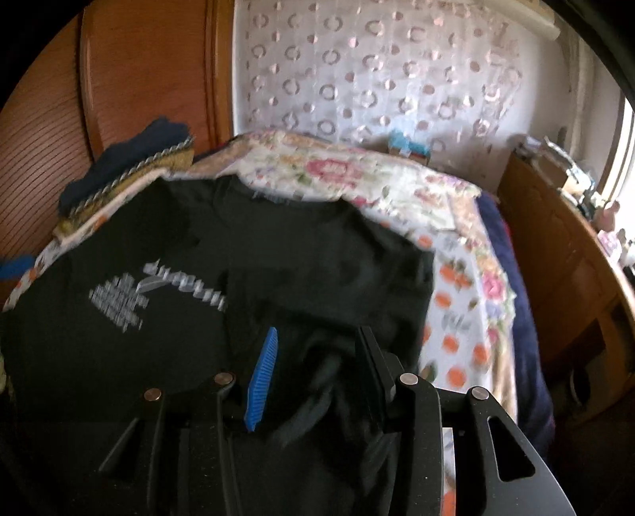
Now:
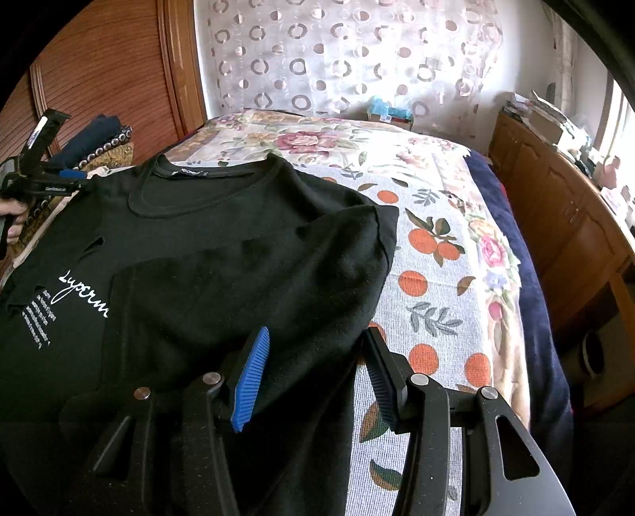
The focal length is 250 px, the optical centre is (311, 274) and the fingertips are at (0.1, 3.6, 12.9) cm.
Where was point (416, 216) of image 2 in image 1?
[444, 256]
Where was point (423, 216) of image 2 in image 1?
[449, 257]
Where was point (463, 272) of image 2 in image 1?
[467, 302]
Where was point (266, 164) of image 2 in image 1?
[339, 205]
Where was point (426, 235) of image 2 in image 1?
[449, 271]
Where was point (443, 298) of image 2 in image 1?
[450, 322]
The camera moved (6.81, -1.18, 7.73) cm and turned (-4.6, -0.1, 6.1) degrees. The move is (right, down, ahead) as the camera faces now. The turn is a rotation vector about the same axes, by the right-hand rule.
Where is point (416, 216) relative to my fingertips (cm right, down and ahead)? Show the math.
Match in image 1: (444, 256)
Lens distortion: too large to triangulate
Depth by eye ≈ 20.0 cm
Right of the camera ≈ 9.1 cm
Down from the camera ≈ -5.1 cm
From the fingertips = (right, down, depth) - fingertips = (9.1, -5.1, 20.0) - (0.1, 3.6, 12.9) = (9.0, -8.7, 7.1) cm
If I closed now, would that point be between the fingertips? no
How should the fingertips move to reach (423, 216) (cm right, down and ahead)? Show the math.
Match in image 1: (449, 257)
Lens distortion: too large to triangulate
Depth by eye ≈ 20.1 cm
Right of the camera ≈ 9.9 cm
Down from the camera ≈ -5.1 cm
From the fingertips = (right, down, depth) - fingertips = (9.9, -5.1, 20.1) - (0.1, 3.6, 12.9) = (9.8, -8.7, 7.2) cm
If I closed now, would that point be between the fingertips? no
